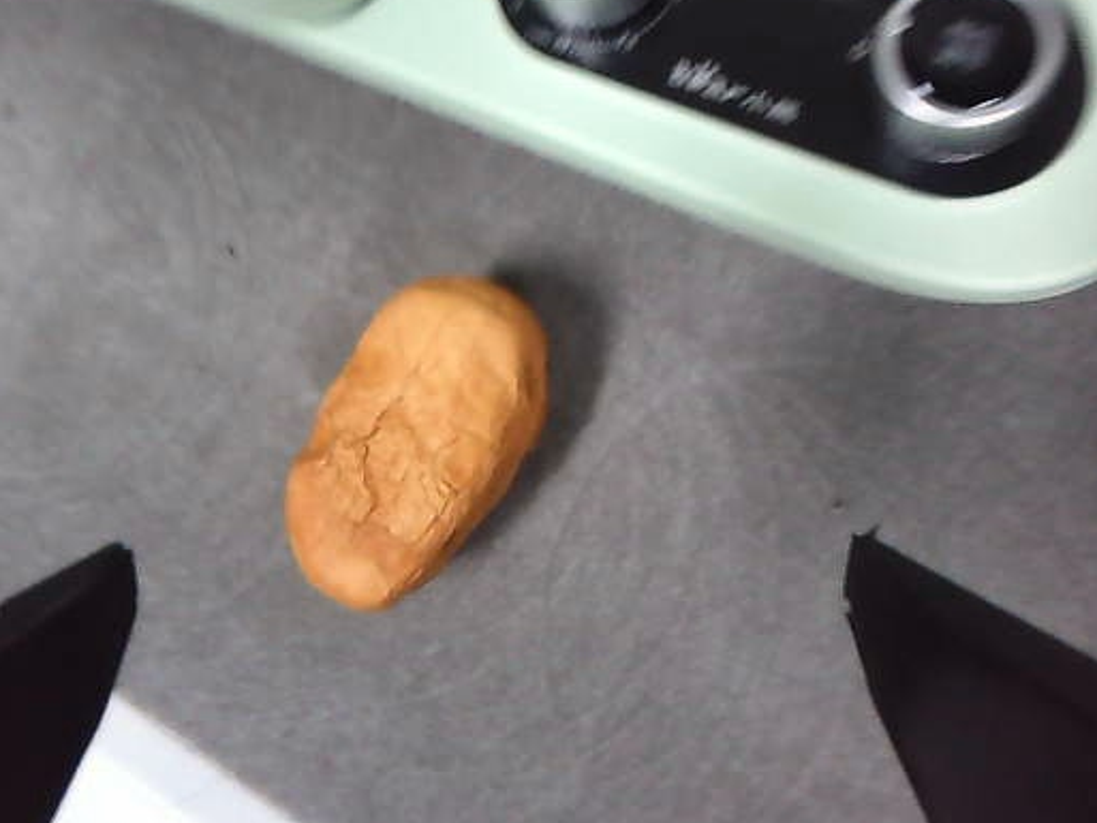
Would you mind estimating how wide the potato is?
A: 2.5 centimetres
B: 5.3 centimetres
B
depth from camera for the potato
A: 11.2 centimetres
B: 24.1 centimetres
B
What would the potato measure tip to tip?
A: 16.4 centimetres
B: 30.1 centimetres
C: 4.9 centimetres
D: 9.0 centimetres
D
